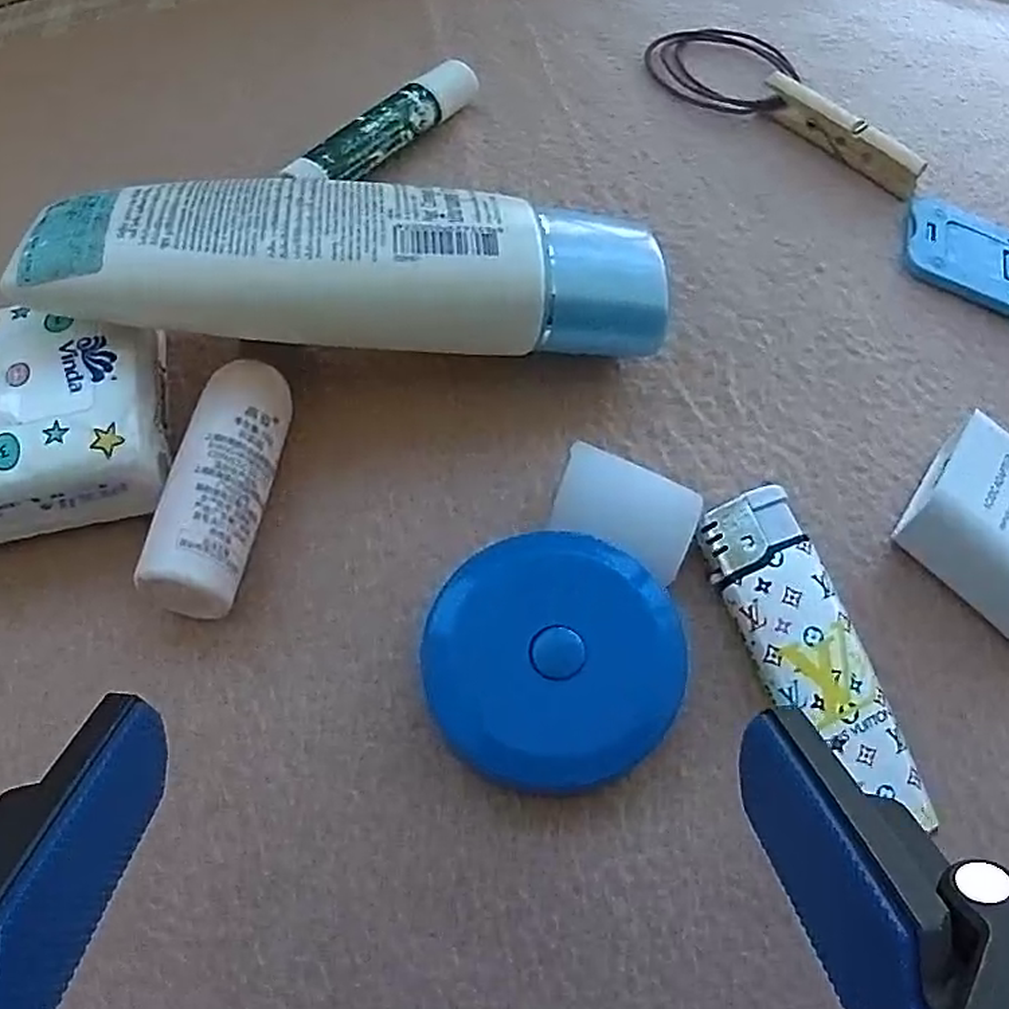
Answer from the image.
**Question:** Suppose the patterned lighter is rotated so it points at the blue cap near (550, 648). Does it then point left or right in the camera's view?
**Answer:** left

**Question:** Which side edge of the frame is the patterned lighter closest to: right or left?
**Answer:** right

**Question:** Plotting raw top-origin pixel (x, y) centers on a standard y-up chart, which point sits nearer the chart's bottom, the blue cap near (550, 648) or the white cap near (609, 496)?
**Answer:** the white cap

